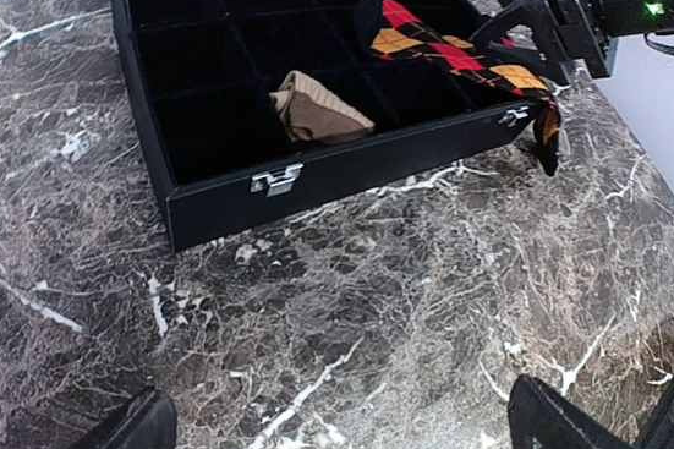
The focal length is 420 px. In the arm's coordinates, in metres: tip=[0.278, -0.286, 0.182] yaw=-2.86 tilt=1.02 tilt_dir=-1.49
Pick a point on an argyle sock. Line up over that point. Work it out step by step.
Argyle sock: pixel (453, 53)
Spot straight below the gripper: (255, 420)
Gap right in the picture ~ 0.148 m
Gap up in the picture ~ 0.302 m
Picture right, in the arm's axes = (cos(yaw), sin(yaw)) = (cos(-2.86), sin(-2.86)) = (-0.961, -0.278)
Picture up, in the arm's axes = (-sin(yaw), cos(yaw)) = (0.278, -0.961)
Move = gap right * picture right + gap up * picture up = 0.148 * (-0.961, -0.278) + 0.302 * (0.278, -0.961) = (-0.058, -0.331) m
Target = tip + move = (0.278, -0.286) + (-0.058, -0.331) = (0.220, -0.617) m
Length of the move = sqrt((-0.058)**2 + (-0.331)**2) = 0.336 m
Lined up to begin with (within 0.02 m)? 0.336 >= 0.02, so no
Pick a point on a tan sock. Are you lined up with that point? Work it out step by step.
Tan sock: pixel (318, 109)
Spot straight below the gripper: (255, 420)
Gap right in the picture ~ 0.024 m
Gap up in the picture ~ 0.209 m
Picture right, in the arm's axes = (cos(yaw), sin(yaw)) = (cos(-2.86), sin(-2.86)) = (-0.961, -0.278)
Picture up, in the arm's axes = (-sin(yaw), cos(yaw)) = (0.278, -0.961)
Move = gap right * picture right + gap up * picture up = 0.024 * (-0.961, -0.278) + 0.209 * (0.278, -0.961) = (0.035, -0.208) m
Target = tip + move = (0.278, -0.286) + (0.035, -0.208) = (0.313, -0.494) m
Length of the move = sqrt(0.035**2 + (-0.208)**2) = 0.211 m
Lined up (within 0.02 m)? 0.211 >= 0.02, so no
